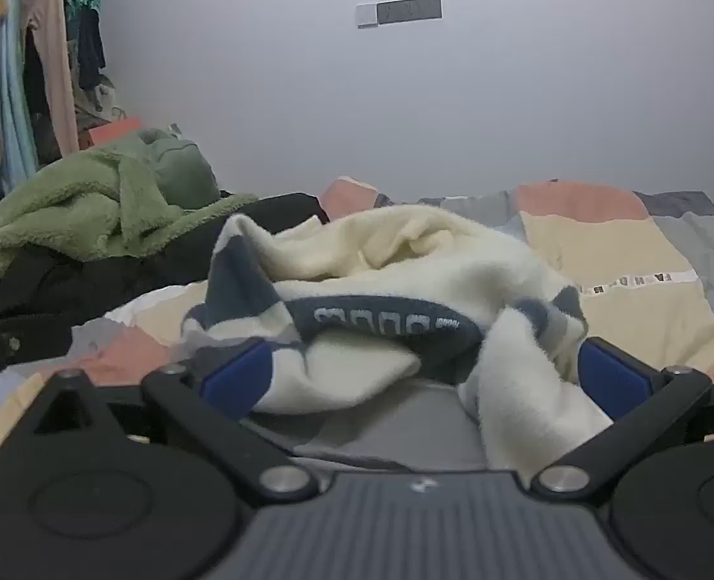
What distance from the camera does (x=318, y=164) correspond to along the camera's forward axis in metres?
2.04

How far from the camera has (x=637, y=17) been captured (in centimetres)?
139.9

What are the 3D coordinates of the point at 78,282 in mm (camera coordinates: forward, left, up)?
(699, 466, -3)

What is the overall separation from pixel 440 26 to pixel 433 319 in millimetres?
1655

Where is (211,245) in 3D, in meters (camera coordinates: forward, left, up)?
(0.804, 0.255, 0.071)

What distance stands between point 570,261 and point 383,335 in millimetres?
343

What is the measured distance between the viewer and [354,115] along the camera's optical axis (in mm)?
1910

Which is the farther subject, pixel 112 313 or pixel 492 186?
pixel 492 186

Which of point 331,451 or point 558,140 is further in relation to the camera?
point 558,140

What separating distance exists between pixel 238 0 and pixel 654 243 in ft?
6.47

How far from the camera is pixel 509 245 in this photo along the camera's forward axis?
47.8 centimetres

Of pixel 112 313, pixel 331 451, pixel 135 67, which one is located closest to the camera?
pixel 331 451

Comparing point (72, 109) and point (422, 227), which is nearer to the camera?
point (422, 227)

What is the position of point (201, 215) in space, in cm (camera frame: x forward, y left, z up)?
(86.6, 29.8, 13.3)

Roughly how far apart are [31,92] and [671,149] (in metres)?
2.64

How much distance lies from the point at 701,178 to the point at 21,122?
2739mm

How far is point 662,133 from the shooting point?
1573mm

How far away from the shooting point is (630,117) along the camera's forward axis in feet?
5.22

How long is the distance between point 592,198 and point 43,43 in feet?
6.42

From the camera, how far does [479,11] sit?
1.58 m

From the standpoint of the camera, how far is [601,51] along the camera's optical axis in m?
1.51

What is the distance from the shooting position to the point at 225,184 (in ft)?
7.26

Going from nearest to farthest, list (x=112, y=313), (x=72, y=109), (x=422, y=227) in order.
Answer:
(x=422, y=227)
(x=112, y=313)
(x=72, y=109)
